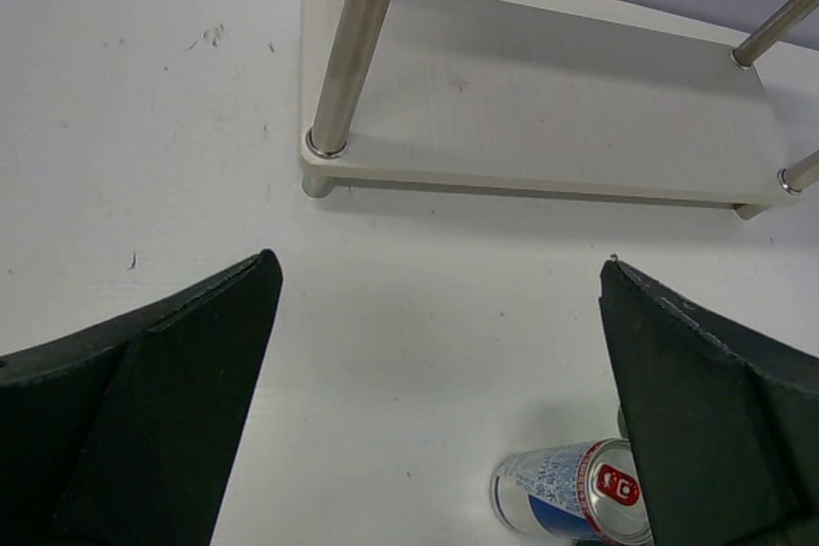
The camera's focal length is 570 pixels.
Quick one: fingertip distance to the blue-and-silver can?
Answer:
22.0 cm
